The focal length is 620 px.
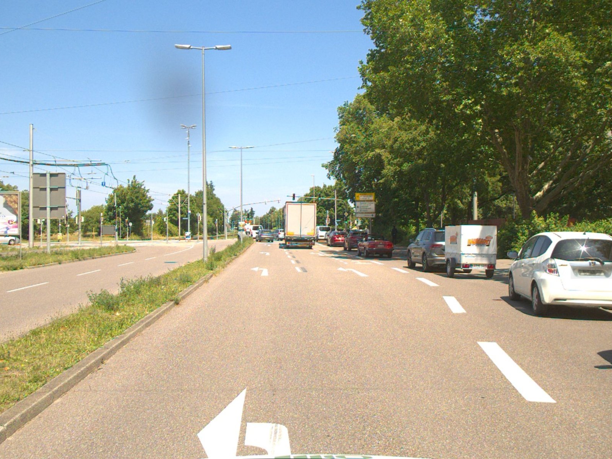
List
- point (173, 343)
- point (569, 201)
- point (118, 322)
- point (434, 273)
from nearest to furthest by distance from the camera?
1. point (173, 343)
2. point (118, 322)
3. point (434, 273)
4. point (569, 201)

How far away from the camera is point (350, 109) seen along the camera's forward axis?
62429 mm

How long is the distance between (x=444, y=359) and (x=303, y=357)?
1691mm

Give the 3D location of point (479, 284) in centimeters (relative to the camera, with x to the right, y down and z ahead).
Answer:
(499, 151, 1790)

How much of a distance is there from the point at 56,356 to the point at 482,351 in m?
5.21

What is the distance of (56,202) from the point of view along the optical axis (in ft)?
110

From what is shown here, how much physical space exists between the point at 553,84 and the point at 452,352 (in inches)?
1018

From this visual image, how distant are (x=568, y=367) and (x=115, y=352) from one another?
5336 mm

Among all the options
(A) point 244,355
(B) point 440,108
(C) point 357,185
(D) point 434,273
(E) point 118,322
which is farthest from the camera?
(C) point 357,185

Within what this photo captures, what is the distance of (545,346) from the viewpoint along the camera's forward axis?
827 centimetres

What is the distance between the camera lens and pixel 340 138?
6124 cm

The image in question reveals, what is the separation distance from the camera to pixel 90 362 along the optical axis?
6.63 m

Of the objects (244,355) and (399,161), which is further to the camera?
(399,161)

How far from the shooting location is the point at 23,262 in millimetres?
26405

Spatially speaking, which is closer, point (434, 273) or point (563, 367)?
point (563, 367)

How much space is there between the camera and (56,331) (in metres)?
8.77

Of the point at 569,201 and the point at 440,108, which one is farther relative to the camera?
the point at 569,201

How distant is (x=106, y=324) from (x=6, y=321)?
2.89m

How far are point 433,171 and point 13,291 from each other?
117 ft

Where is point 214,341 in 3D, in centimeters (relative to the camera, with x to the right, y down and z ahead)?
(-127, 146, 845)

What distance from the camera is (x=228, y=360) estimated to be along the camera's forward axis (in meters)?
7.24

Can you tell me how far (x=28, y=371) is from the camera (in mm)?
6311

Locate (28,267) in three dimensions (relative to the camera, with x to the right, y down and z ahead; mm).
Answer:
(-12105, 1571, 26704)
